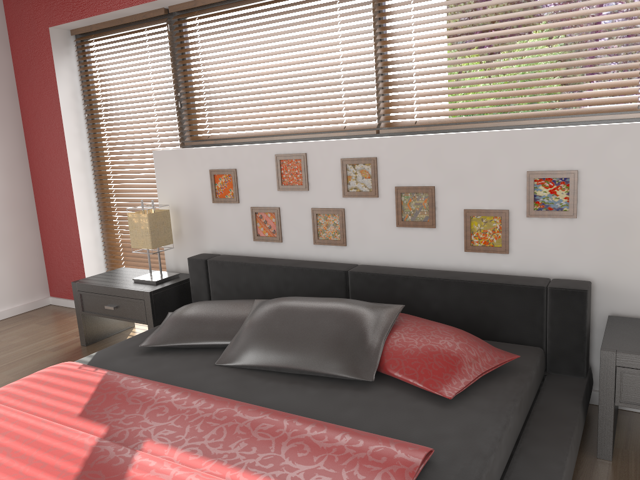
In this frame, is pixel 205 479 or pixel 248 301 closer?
pixel 205 479

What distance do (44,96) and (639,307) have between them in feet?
13.3

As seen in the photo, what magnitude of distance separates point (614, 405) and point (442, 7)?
6.47 feet

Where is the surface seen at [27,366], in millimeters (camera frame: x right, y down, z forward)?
(-1728, 747, 3270)

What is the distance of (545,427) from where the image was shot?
6.30 ft

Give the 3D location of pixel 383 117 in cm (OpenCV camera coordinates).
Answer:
(34, -66, 299)

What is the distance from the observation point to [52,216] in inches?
171

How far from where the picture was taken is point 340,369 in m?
2.08

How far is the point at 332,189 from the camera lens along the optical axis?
9.52 feet

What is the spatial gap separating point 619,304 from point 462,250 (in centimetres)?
68

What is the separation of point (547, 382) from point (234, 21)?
264 cm

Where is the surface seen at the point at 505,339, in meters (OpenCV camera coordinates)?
(0.80, 0.43, 2.39)

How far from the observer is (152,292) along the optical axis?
3.15m

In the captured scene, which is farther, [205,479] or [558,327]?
[558,327]

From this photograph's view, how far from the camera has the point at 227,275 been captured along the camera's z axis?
10.3ft

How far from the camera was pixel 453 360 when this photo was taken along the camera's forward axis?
6.55ft

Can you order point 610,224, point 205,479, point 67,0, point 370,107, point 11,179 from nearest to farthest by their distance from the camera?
point 205,479 < point 610,224 < point 370,107 < point 67,0 < point 11,179

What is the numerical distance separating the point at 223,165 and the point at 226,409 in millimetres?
1735

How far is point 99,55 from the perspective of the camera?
13.1ft

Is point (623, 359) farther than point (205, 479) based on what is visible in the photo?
Yes

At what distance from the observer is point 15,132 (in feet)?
14.0

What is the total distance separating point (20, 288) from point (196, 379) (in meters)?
2.86

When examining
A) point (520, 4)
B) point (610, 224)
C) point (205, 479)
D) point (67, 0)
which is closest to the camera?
point (205, 479)
